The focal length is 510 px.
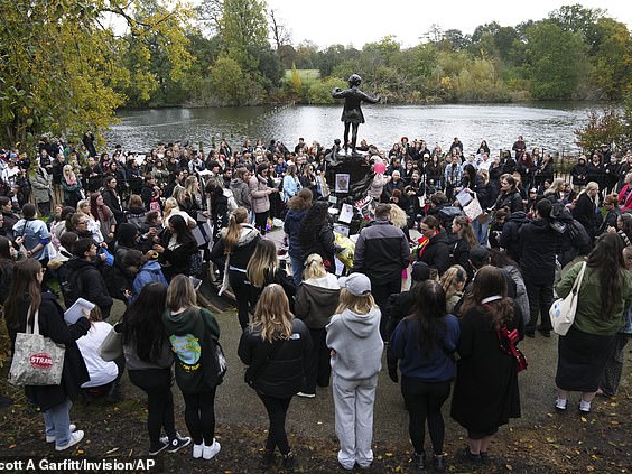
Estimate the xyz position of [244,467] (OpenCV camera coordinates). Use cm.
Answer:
(-60, 194, 433)

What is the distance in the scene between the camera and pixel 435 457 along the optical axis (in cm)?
427

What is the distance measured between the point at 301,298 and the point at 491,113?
156 feet

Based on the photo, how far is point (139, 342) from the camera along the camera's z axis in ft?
13.0

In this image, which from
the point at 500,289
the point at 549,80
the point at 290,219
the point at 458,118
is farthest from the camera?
the point at 549,80

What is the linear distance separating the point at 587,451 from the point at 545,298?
7.80ft

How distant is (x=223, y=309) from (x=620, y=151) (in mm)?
16231

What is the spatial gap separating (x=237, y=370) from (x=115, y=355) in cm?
198

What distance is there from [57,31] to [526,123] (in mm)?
38989

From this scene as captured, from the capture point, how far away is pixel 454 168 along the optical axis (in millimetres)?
14340

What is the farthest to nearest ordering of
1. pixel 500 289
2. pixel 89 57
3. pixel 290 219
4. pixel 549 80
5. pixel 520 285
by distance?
pixel 549 80, pixel 89 57, pixel 290 219, pixel 520 285, pixel 500 289

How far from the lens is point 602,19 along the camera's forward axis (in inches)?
2466

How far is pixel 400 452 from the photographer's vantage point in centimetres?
452

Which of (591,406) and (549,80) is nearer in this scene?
(591,406)

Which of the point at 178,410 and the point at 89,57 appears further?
the point at 89,57

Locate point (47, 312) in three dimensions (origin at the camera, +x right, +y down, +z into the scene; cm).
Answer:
(-219, 61, 423)

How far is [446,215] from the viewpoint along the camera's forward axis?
24.2ft

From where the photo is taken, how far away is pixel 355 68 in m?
62.1

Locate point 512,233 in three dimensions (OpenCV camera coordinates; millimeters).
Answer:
(2576, -44, 6674)

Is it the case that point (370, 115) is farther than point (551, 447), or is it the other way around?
point (370, 115)

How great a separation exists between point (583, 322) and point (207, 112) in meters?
52.3

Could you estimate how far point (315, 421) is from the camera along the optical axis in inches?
196

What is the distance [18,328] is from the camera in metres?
4.27
